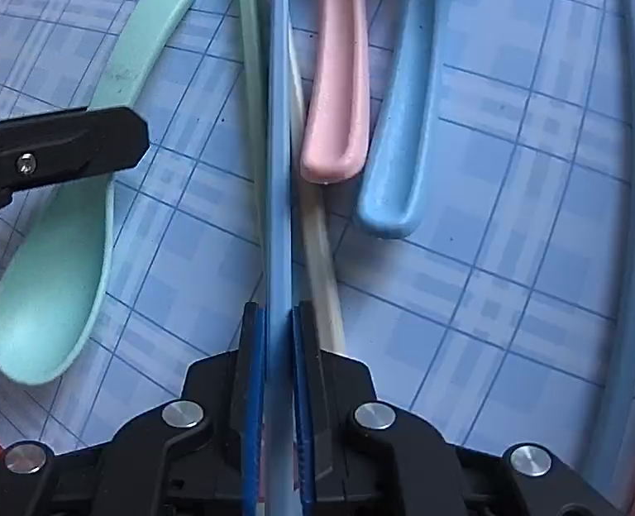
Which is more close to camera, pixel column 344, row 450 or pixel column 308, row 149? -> Pixel column 344, row 450.
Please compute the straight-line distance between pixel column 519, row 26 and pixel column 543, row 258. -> About 0.066m.
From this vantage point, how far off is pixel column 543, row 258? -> About 0.118m.
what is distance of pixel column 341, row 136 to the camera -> About 0.124m.
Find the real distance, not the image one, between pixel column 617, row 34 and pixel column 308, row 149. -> About 0.097m.
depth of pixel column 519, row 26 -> About 0.127m.
